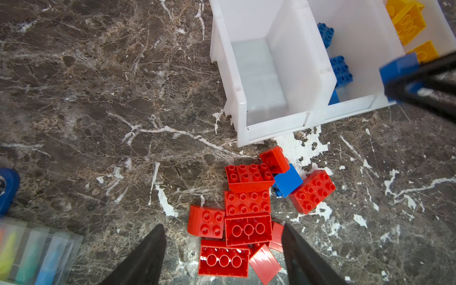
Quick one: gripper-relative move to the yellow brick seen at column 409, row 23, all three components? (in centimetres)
right by 30.2 centimetres, up by 13.2 centimetres, forward by 24.9 centimetres
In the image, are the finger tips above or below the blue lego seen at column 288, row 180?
below
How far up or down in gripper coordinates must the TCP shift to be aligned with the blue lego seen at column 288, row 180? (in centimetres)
down by 6.6 centimetres
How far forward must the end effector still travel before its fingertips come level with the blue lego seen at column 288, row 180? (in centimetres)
about 12.4 centimetres
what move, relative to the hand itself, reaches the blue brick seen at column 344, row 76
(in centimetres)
right by 20.9 centimetres, up by 5.9 centimetres, forward by 22.9 centimetres
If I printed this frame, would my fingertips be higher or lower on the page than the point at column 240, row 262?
higher
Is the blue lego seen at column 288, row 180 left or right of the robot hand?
right
